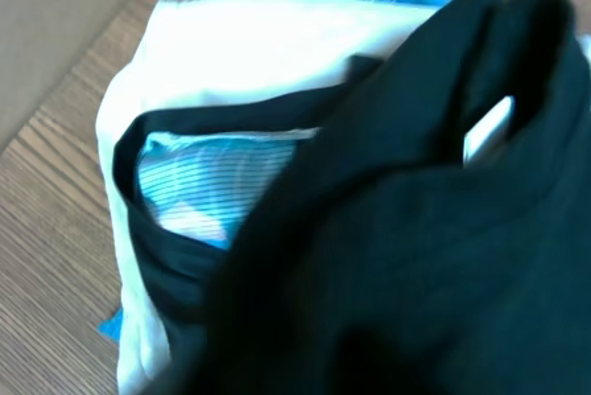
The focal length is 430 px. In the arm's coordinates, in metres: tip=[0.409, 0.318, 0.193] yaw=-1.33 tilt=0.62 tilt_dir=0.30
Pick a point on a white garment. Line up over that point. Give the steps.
White garment: pixel (234, 49)
Going straight down, the gripper lands at: (304, 294)
Gap right in the picture ~ -0.033 m
Gap up in the picture ~ 0.121 m
Picture right, in the arm's axes = (cos(yaw), sin(yaw)) = (cos(-1.33), sin(-1.33)) = (0.238, -0.971)
Picture up, in the arm's axes = (-sin(yaw), cos(yaw)) = (0.971, 0.238)
Move = gap right * picture right + gap up * picture up = -0.033 * (0.238, -0.971) + 0.121 * (0.971, 0.238) = (0.110, 0.061) m
Target = tip + move = (0.409, 0.318) + (0.110, 0.061) = (0.519, 0.379) m
Length of the move = sqrt(0.110**2 + 0.061**2) = 0.126 m
Lined up already (within 0.02 m)? 0.126 >= 0.02, so no
